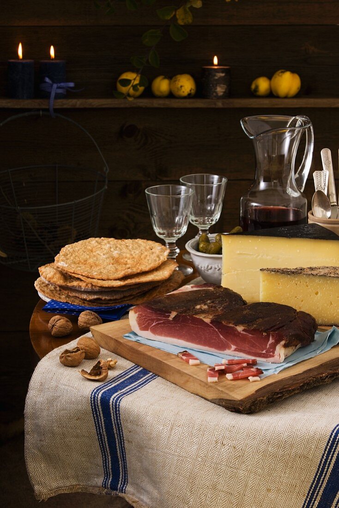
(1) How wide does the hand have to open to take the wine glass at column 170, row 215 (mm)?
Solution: approximately 65 mm
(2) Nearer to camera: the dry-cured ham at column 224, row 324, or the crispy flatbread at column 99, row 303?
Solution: the dry-cured ham
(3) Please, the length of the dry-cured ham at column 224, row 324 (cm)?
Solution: approximately 25.1 cm
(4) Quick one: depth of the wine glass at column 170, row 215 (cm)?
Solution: approximately 148.2 cm
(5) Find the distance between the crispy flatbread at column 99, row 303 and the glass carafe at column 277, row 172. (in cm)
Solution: approximately 36.0 cm
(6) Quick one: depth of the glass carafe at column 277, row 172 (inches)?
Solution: approximately 57.5 in
